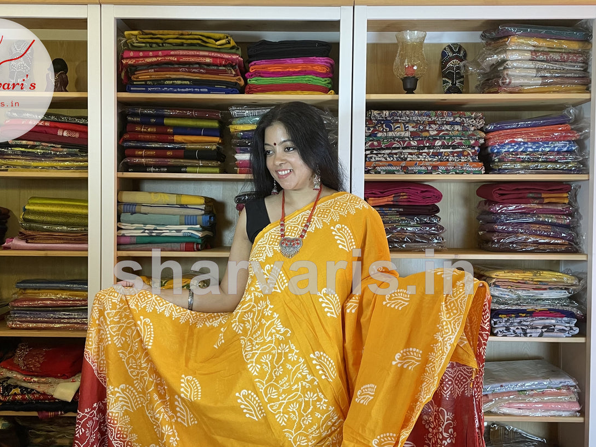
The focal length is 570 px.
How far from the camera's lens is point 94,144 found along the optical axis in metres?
2.41

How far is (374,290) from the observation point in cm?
180

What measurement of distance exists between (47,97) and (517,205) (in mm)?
2107

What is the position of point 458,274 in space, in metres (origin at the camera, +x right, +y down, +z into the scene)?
(0.46, 0.15, 1.65)

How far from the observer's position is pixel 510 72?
242cm

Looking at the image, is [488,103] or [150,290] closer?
[150,290]

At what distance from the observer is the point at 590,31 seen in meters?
2.40

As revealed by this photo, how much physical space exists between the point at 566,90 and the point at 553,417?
141 centimetres

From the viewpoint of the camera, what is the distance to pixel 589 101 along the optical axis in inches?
95.7

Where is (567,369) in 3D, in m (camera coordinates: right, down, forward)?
(1.27, 0.69, 2.71)

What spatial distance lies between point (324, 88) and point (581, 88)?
3.57 feet

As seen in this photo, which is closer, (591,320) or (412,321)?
(412,321)

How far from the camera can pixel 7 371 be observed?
8.31ft

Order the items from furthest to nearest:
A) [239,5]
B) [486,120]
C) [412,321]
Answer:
1. [486,120]
2. [239,5]
3. [412,321]

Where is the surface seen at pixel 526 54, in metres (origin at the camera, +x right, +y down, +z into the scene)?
(0.96, -0.71, 2.41)

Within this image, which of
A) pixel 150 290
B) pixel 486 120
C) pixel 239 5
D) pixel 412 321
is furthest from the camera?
pixel 486 120

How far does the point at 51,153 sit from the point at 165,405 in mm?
1342

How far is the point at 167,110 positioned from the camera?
2538mm

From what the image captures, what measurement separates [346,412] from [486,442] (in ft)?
4.70

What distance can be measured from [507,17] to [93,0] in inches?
67.2

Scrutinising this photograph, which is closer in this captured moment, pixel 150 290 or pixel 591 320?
pixel 150 290

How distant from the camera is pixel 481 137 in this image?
2.53 m

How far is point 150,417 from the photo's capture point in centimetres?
178
